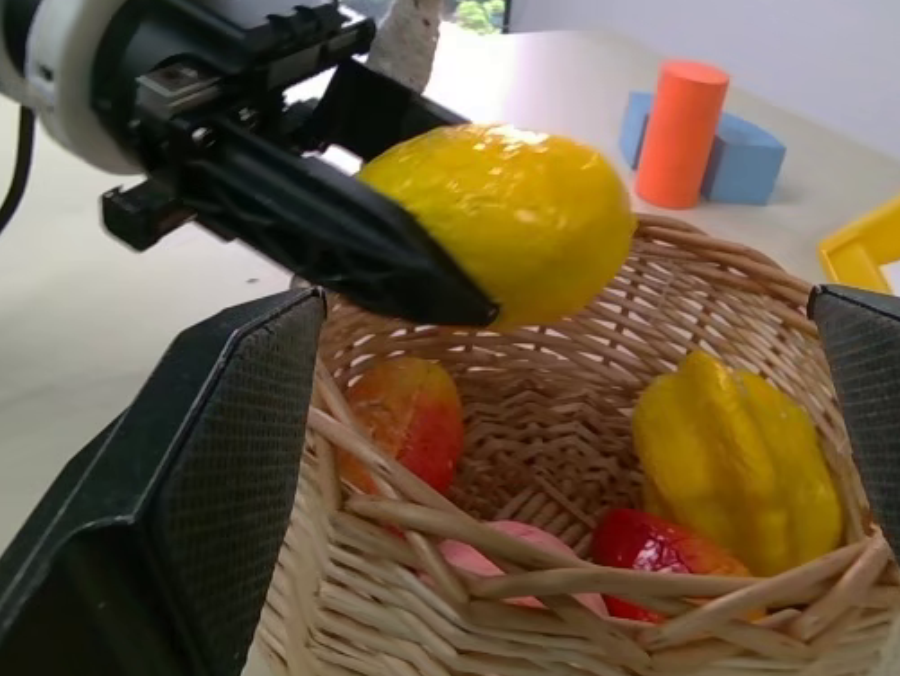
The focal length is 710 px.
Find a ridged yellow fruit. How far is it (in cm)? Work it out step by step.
Location: (733, 462)
Opposite edges: (638, 402), (841, 529)
Apparent size = √((841 - 638)² + (529 - 402)²) = 239 px
True size ≈ 7.6 cm
Depth = focal length × true size / apparent size = 710 × 7.6 / 239 = 22.6 cm
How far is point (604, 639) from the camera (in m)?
0.13
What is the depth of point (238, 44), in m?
0.14
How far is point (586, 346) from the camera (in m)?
0.30
